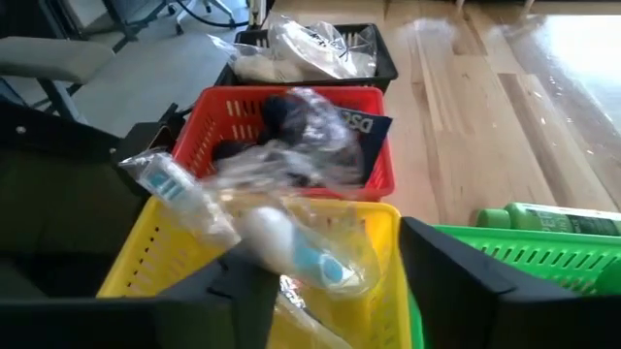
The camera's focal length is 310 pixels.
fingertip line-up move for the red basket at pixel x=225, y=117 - 9.2 centimeters left, then 0.5 centimeters up
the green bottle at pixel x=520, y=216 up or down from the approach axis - down
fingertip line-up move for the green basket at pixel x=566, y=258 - 13.4 centimeters right, then 5.4 centimeters down
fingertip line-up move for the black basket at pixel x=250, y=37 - 8.2 centimeters left, then 7.5 centimeters up
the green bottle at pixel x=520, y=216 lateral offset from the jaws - 12.9 centimeters right
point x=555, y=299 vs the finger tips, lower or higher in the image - lower
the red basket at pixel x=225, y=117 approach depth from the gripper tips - 18.1 centimeters
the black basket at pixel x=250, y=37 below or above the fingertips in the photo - above
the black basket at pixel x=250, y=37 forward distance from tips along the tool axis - 26.8 centimeters
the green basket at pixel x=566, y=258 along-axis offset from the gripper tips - 5.6 centimeters
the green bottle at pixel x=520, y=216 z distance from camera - 21.4 centimeters
